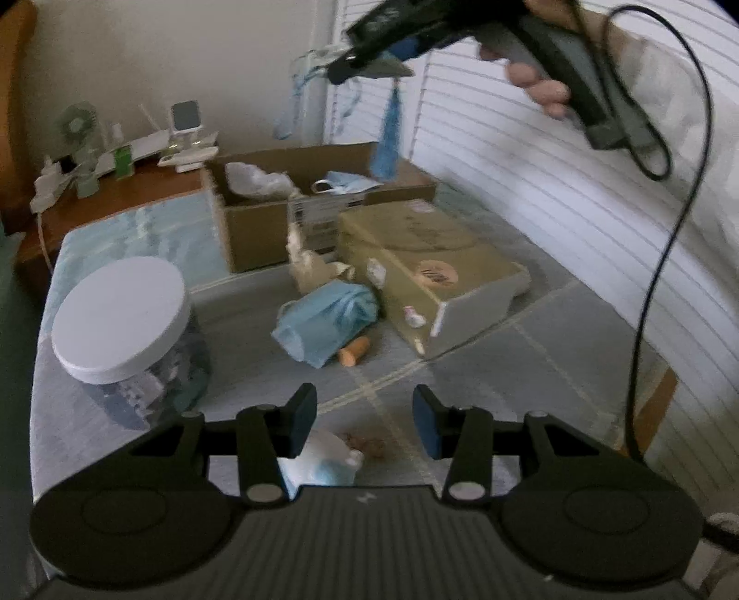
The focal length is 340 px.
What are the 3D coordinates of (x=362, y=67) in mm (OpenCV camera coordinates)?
(-2, -159, 185)

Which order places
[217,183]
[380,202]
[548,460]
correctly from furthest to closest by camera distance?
[217,183] → [380,202] → [548,460]

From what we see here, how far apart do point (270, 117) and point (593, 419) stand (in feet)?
3.350

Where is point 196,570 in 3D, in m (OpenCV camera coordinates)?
(-0.026, 0.040, 0.037)

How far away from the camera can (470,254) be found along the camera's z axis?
0.255m

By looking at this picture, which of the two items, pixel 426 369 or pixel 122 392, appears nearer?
pixel 122 392

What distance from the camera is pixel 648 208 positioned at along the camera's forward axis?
0.875 ft

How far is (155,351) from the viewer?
155 millimetres

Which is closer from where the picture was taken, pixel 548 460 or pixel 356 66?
pixel 548 460

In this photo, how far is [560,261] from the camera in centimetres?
39.6

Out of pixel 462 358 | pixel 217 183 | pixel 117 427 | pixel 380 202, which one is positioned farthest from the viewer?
pixel 217 183

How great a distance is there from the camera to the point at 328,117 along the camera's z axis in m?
0.898

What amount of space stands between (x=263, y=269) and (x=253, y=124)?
772 millimetres

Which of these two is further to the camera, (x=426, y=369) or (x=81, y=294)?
(x=426, y=369)

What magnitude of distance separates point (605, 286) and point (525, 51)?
309mm

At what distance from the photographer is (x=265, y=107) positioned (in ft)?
2.740

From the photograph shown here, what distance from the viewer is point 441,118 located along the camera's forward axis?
0.500 m

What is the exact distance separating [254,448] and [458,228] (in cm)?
25.7

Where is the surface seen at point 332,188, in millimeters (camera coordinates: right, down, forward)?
(-37, -139, 373)

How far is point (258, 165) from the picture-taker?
36.2cm

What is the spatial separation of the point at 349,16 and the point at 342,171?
64.0 cm

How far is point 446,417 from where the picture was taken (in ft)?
0.334

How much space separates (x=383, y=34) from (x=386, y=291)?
0.180 meters
